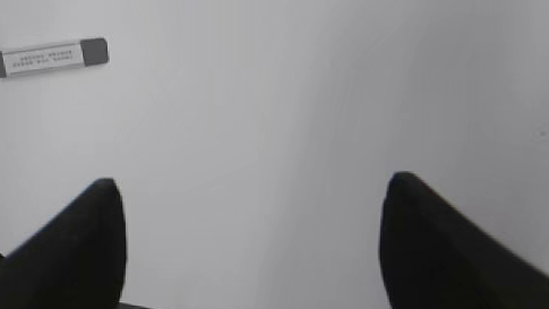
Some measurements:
Could you estimate how far the eraser @ (88, 52) is from the fingertips of the gripper, in mm? No need to be exact.
About 225 mm
